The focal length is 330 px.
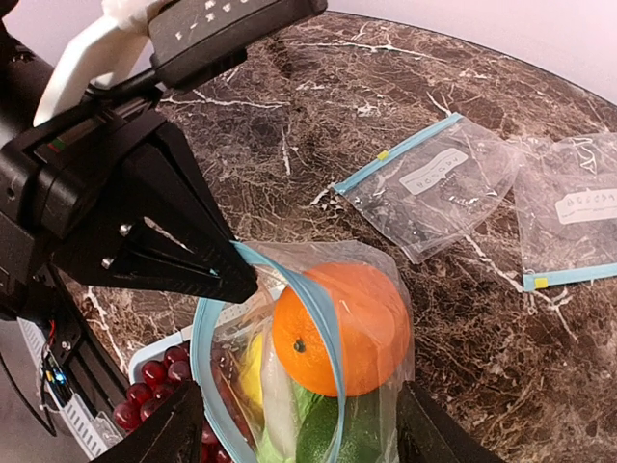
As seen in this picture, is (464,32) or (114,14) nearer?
(114,14)

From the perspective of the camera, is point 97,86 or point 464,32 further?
point 464,32

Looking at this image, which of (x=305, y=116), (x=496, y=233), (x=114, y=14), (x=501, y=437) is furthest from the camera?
(x=305, y=116)

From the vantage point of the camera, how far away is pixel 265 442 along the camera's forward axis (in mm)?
143

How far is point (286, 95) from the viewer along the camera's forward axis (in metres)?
0.474

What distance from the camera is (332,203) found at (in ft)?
1.214

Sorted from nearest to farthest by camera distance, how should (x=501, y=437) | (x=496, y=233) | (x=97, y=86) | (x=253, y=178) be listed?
(x=97, y=86), (x=501, y=437), (x=496, y=233), (x=253, y=178)

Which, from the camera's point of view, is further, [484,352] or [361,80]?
[361,80]

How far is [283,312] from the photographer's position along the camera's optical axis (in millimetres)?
154

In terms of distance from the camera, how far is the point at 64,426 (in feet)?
1.033

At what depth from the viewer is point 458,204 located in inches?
12.73

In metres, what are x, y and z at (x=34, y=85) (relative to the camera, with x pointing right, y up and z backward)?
(-0.097, 0.054, -0.085)

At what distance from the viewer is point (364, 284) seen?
15.7 cm

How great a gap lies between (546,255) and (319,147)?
0.298m

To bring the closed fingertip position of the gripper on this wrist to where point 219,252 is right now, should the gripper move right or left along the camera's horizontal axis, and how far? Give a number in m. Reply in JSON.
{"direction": "left", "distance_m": 0.031}

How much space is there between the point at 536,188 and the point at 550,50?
0.962 feet

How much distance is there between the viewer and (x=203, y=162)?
1.479 ft

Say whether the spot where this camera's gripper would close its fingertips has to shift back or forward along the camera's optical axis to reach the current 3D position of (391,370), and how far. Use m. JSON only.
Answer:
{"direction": "forward", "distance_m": 0.053}

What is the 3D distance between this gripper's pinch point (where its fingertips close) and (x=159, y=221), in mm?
76

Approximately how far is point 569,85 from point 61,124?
0.609 metres

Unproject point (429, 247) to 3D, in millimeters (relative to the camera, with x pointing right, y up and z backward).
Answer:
(130, -15, -315)

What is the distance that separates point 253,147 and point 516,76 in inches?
16.43

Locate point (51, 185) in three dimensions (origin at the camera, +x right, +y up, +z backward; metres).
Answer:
(-0.065, 0.012, -0.069)

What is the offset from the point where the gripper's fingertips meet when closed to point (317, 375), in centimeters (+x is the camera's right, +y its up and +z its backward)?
(0.8, -1.5, -5.2)

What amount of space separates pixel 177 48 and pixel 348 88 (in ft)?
1.383

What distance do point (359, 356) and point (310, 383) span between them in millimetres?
28

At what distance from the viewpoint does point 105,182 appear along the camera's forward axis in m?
0.090
